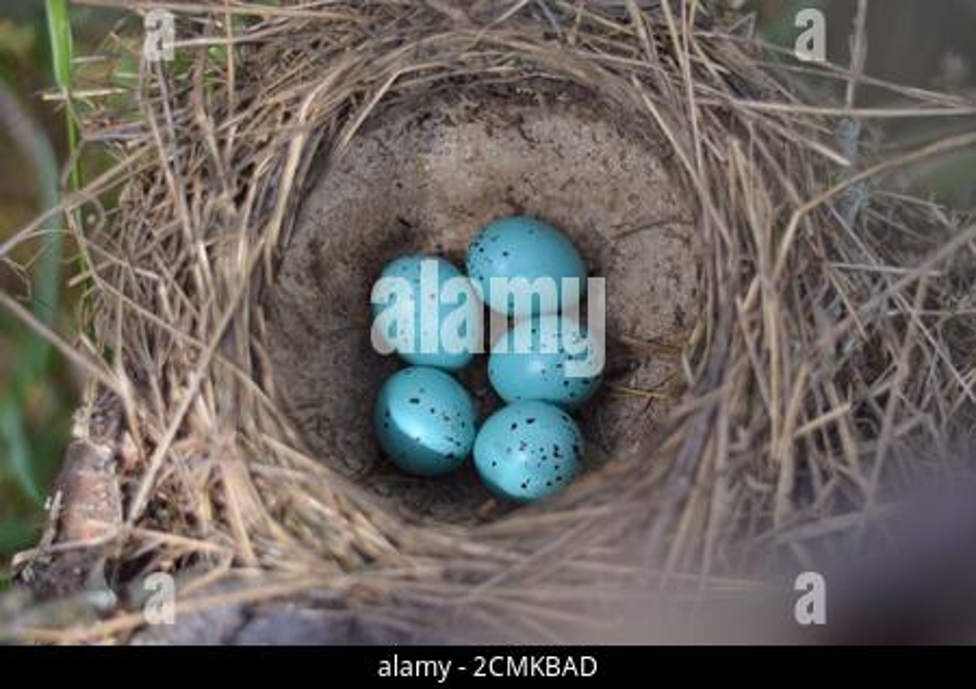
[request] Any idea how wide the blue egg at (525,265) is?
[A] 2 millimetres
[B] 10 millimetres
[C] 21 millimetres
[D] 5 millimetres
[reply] C
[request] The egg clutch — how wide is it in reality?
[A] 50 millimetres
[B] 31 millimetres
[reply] A
